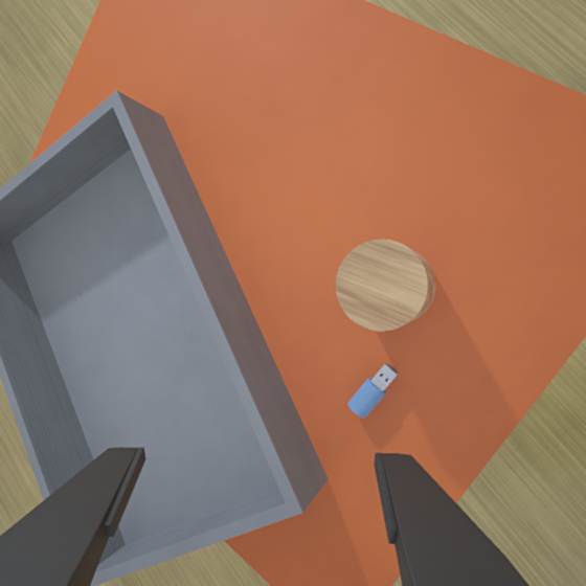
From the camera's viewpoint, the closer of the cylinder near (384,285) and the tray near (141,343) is the cylinder.
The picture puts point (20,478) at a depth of 34.8 centimetres.
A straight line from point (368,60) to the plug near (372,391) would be 17.6 centimetres long.
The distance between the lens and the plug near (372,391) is 23.8 centimetres.
